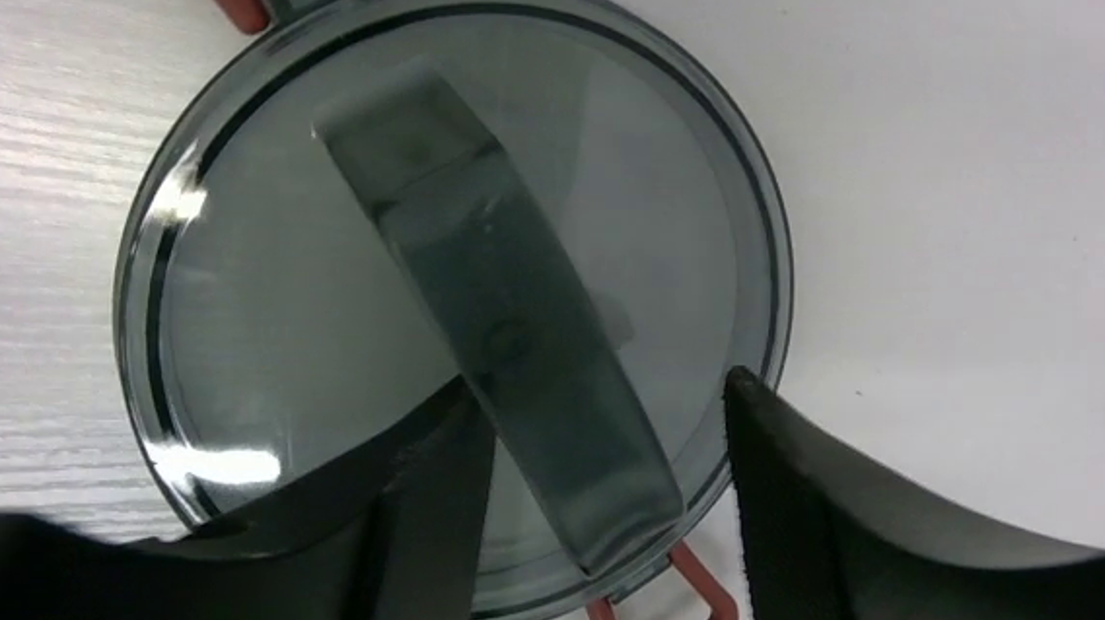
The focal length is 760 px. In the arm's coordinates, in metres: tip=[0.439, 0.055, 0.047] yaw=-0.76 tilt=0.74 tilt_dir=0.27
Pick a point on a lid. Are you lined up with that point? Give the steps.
Lid: at (281, 337)
Spot straight below the gripper: (604, 386)
Error right in the image: about -0.057 m
Error up in the image: about 0.011 m
Image right, in the arm's axes = (cos(yaw), sin(yaw)) = (cos(-0.76), sin(-0.76)) = (0.725, -0.689)
Image up, in the arm's axes = (-sin(yaw), cos(yaw)) = (0.689, 0.725)
Move = error right * image right + error up * image up = -0.057 * (0.725, -0.689) + 0.011 * (0.689, 0.725) = (-0.034, 0.047) m
Goal = tip + move = (0.439, 0.055) + (-0.034, 0.047) = (0.405, 0.102) m
Length of the move = sqrt((-0.034)^2 + 0.047^2) = 0.058 m
Lined up (within 0.02 m)? 0.058 >= 0.02, so no
